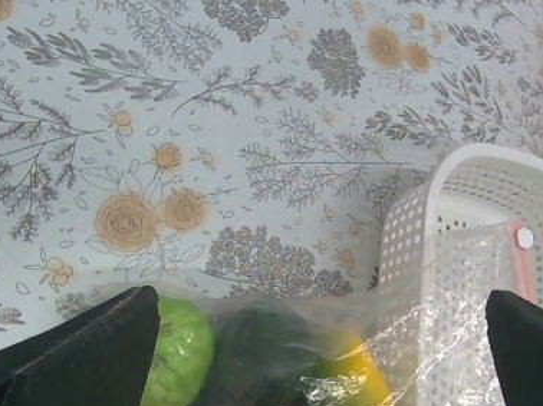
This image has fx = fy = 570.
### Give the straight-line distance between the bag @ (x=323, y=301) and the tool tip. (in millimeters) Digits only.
239

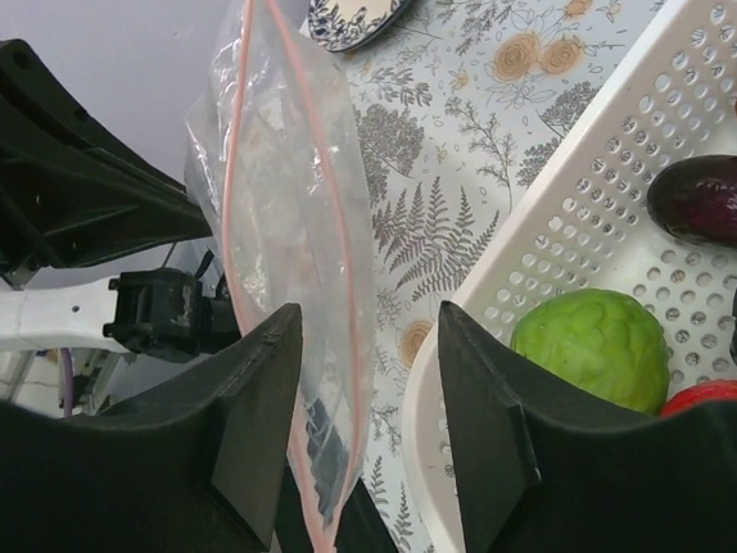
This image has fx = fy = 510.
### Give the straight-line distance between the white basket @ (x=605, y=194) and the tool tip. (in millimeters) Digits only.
171

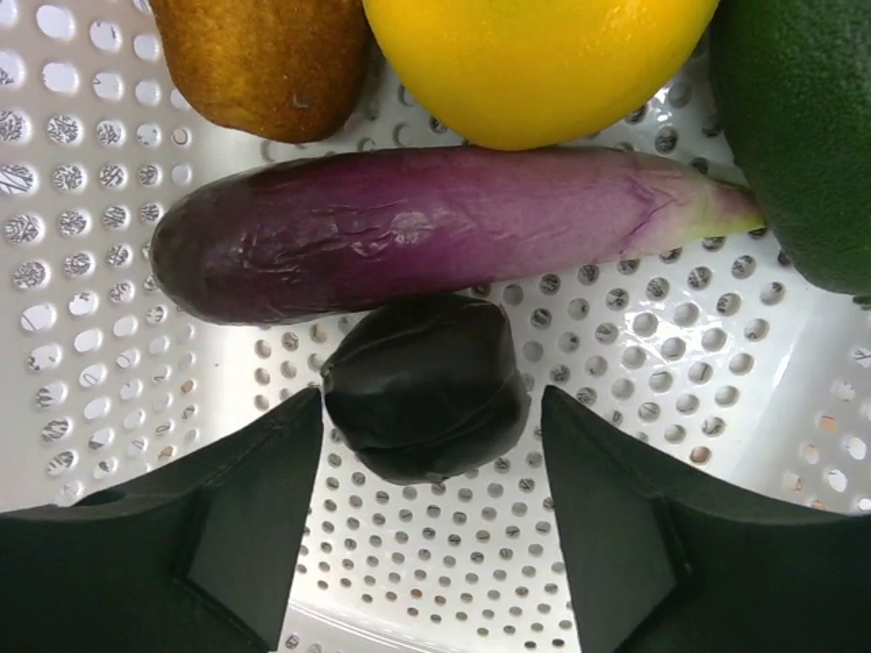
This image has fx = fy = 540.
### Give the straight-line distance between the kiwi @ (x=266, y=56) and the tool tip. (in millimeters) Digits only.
94

